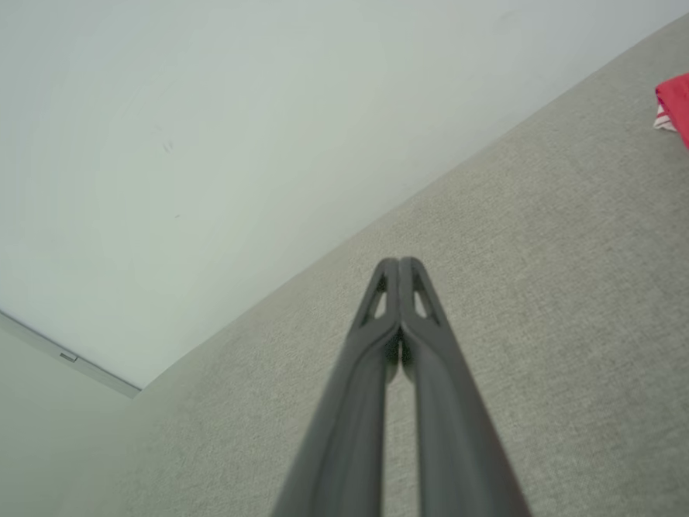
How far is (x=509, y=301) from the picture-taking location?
0.735 feet

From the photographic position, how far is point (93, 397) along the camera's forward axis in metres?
1.067

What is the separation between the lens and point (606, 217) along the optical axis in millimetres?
214

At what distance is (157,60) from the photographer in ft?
1.978

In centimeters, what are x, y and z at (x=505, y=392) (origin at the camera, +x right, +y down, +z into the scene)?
(8.3, 7.0, 18.9)

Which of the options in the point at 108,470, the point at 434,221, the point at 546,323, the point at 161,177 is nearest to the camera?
the point at 546,323

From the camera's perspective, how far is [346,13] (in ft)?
1.735

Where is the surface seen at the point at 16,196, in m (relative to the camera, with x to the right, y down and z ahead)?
(-0.630, -0.120, 0.789)

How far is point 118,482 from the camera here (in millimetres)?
466

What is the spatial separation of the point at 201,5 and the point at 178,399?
0.544 meters

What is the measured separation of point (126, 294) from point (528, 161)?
902mm

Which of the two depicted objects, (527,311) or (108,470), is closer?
(527,311)

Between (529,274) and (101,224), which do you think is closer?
(529,274)

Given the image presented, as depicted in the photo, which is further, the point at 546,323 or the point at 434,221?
the point at 434,221

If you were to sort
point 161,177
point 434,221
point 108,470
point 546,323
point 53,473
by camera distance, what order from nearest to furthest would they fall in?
point 546,323 < point 434,221 < point 108,470 < point 161,177 < point 53,473

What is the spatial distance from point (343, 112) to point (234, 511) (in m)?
0.534

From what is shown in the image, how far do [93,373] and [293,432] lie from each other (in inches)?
40.78

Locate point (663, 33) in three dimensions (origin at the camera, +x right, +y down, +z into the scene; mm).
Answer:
(321, -229, 329)

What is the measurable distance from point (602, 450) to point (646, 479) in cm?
1.8

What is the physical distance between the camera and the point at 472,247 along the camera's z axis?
286 millimetres

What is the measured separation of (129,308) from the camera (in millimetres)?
944

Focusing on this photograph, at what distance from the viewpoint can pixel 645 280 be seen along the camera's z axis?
6.78 inches

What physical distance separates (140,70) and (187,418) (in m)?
0.521
